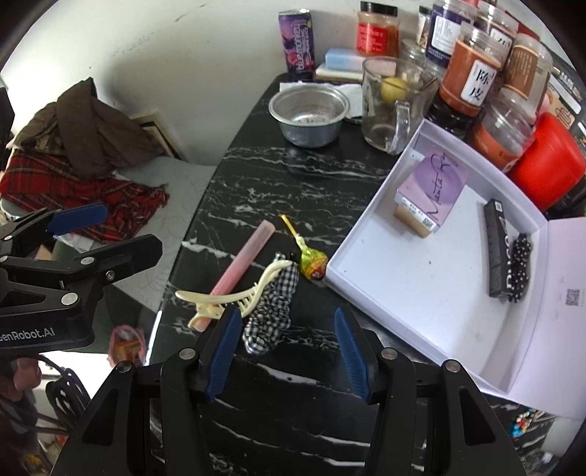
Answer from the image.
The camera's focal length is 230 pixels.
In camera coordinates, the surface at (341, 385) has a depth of 17.9 cm.
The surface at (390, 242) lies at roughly 21.4 cm from the camera.
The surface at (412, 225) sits 20.7 cm from the camera.
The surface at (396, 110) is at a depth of 17.2 cm.
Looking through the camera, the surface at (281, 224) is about 24.1 cm away.
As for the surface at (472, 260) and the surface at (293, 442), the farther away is the surface at (472, 260).
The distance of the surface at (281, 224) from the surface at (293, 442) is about 23.1 cm.
